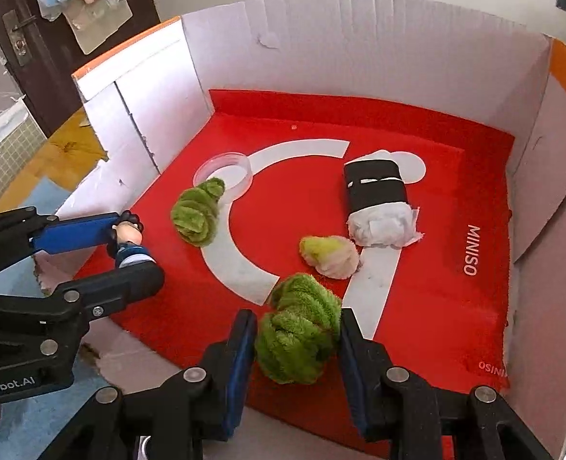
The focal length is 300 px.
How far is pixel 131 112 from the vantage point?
188 mm

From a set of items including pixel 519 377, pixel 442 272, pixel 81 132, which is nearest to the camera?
pixel 519 377

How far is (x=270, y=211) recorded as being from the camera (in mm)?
180

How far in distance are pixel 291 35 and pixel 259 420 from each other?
0.750ft

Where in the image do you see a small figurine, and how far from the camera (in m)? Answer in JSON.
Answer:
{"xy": [129, 242], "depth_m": 0.151}

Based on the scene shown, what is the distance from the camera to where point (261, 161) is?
0.693 feet

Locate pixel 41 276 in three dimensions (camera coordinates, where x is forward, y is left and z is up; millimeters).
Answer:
(131, 142, -25)

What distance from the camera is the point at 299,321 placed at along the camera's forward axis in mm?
101

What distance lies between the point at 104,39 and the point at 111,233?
1308 mm

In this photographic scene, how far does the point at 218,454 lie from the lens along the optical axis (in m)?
0.07

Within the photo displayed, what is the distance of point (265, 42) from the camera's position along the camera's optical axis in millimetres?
191

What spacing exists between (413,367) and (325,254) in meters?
0.07

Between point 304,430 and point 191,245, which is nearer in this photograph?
point 304,430

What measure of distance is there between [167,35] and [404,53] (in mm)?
178

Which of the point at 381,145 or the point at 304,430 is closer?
the point at 304,430

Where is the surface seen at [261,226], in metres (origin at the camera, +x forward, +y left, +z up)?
(0.174, 0.013, 0.002)

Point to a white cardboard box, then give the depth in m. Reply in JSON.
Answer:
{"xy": [373, 45], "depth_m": 0.162}

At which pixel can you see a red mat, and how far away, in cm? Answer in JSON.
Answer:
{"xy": [450, 281], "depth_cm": 13.1}

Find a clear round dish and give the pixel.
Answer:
[223,168]

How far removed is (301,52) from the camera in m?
0.19

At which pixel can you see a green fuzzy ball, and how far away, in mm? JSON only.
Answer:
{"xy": [298, 335], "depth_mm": 99}

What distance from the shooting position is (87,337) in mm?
112

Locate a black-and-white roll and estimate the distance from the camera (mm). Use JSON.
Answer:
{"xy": [375, 201], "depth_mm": 150}
